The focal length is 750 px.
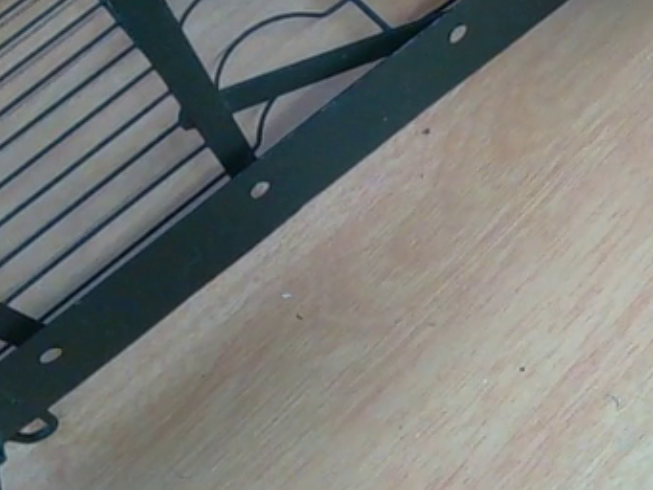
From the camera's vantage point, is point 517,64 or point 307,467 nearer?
point 307,467

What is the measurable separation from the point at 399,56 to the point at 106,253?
16.6 centimetres

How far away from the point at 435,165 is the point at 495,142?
2.8 cm

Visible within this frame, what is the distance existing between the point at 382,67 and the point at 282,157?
49 millimetres

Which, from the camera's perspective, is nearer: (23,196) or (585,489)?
(585,489)

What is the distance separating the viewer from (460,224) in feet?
1.04

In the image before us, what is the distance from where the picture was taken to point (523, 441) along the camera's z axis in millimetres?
283

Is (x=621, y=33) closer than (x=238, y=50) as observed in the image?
Yes

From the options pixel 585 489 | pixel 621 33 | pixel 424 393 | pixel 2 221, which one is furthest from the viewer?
pixel 2 221

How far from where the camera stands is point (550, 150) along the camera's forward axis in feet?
1.04

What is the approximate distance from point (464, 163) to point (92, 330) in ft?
0.55

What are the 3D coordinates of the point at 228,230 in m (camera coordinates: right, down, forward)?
(-0.037, -0.006, 0.286)

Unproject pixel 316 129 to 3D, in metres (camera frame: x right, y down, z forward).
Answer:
(-0.003, -0.043, 0.273)

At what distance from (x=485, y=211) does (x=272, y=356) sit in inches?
4.25

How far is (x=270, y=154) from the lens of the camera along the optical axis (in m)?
0.27

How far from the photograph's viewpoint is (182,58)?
210 mm

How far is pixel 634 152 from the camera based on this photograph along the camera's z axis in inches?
12.23

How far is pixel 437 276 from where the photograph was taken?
311 millimetres

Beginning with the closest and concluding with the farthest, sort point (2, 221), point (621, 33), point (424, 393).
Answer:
point (424, 393) < point (621, 33) < point (2, 221)

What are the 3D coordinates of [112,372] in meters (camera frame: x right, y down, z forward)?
(-0.092, 0.054, 0.330)

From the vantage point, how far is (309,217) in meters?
0.33

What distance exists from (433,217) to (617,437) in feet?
0.37

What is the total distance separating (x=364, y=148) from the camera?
308mm
